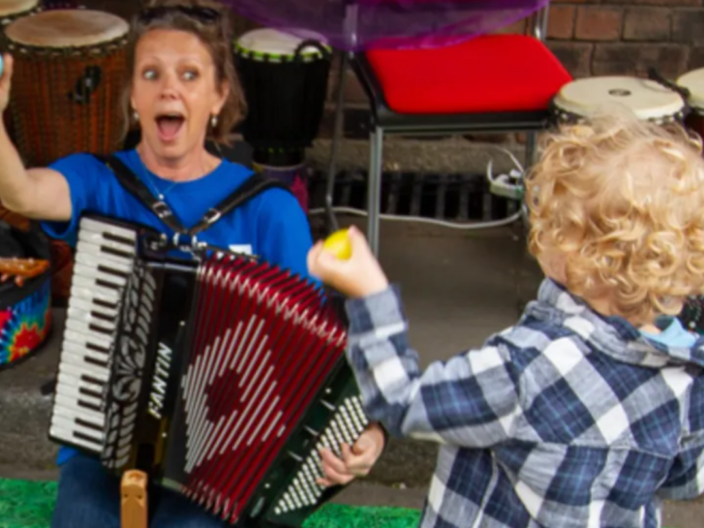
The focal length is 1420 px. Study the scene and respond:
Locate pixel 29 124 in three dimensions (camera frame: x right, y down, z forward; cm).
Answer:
(-81, -35, 355)

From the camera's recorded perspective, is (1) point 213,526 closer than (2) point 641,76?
Yes

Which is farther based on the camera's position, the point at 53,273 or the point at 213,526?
the point at 53,273

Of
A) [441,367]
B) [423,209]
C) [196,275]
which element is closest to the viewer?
[441,367]

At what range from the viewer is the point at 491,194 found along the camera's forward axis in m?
4.25

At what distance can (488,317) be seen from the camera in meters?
3.62

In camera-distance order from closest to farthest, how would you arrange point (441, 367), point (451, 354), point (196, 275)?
point (441, 367) → point (196, 275) → point (451, 354)

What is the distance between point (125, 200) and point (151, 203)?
73 mm

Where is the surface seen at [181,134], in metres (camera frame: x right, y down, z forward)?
(-0.29, -0.22, 2.39)

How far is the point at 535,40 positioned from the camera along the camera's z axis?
11.9 ft

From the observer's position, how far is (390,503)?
3197 mm

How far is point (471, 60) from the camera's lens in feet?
11.4

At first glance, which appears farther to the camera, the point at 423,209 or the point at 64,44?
the point at 423,209

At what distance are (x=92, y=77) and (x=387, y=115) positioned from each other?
2.51ft

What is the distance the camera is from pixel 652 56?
13.8ft

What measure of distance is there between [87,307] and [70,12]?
1.70m

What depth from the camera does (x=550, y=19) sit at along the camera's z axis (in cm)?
416

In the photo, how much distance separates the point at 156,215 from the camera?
2.31 m

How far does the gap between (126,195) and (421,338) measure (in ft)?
4.22

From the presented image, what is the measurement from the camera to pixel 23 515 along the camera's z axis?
3.05 meters

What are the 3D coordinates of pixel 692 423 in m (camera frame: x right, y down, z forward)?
(0.44, 0.20, 1.83)

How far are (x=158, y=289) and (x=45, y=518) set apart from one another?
3.82ft

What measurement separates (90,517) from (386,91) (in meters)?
1.40
